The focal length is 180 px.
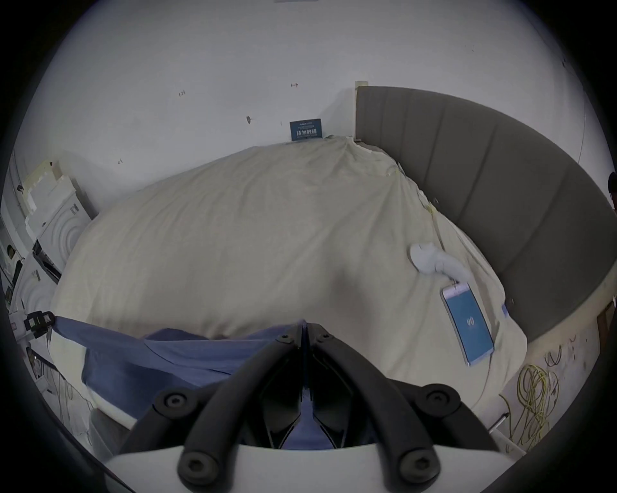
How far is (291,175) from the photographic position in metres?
0.571

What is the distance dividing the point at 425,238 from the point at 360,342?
25.7 cm

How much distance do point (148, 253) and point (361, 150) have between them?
32.72 inches

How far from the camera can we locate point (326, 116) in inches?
33.92

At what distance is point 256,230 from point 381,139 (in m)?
0.593

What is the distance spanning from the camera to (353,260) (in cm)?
32.9

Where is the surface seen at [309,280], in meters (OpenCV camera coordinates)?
(0.002, 0.058, 0.314)

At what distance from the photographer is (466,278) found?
0.253 meters

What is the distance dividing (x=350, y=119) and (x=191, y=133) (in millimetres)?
933

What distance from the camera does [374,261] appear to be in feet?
1.061

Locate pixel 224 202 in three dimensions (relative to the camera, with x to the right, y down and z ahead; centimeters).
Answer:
(-26.2, -13.8, 51.6)

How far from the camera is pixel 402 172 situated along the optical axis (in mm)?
485

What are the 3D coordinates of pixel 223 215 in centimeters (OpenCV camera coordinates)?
(-23.8, -8.9, 46.9)

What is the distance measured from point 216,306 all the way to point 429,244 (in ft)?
1.332

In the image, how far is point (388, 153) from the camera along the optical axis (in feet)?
1.915

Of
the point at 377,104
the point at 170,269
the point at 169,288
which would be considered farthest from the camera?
the point at 377,104

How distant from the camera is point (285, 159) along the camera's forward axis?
0.688m

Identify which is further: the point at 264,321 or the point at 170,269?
the point at 170,269

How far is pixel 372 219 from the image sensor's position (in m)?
0.386

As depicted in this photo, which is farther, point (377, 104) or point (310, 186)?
point (377, 104)

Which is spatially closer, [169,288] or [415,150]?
[169,288]

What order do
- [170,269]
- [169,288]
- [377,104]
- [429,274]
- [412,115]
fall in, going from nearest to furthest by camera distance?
[429,274] → [169,288] → [170,269] → [412,115] → [377,104]

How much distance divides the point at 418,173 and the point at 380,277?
366 millimetres
